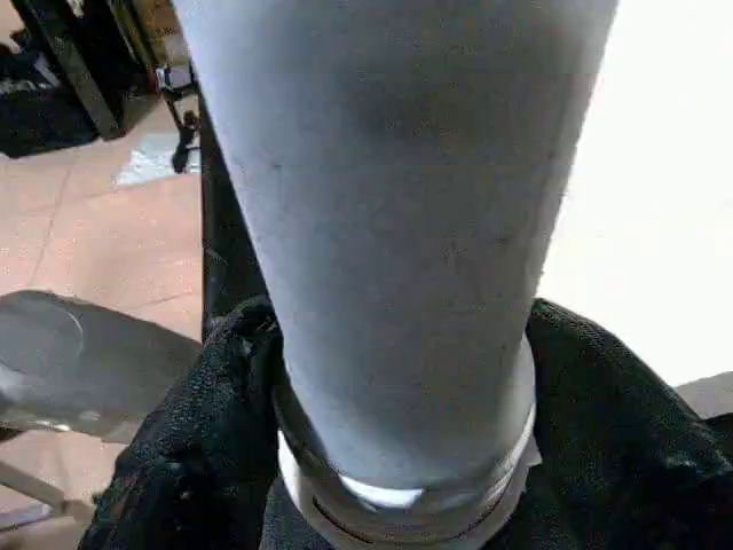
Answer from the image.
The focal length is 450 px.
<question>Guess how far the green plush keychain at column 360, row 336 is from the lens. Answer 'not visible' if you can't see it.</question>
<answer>not visible</answer>
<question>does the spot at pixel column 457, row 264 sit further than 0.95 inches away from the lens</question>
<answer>Yep.</answer>
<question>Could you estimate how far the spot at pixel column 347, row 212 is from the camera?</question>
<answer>I'd say 1.9 inches.</answer>
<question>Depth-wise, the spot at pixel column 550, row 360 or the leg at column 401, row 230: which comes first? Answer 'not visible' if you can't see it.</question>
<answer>The leg at column 401, row 230 is nearer the lens.</answer>
